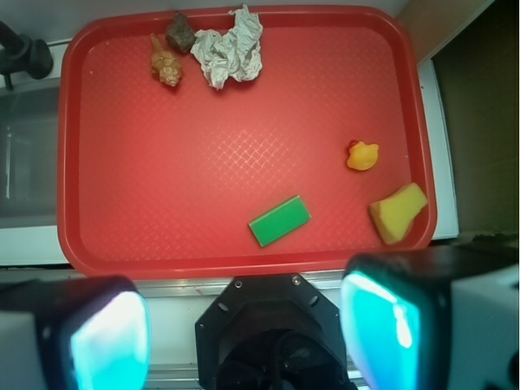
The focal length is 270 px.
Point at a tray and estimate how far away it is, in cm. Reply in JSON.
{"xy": [203, 162], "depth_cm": 29.6}
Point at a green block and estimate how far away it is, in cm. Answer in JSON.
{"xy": [279, 221], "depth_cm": 28.3}
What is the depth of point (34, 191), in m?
0.302
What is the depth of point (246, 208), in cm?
29.3
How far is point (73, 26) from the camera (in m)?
0.292
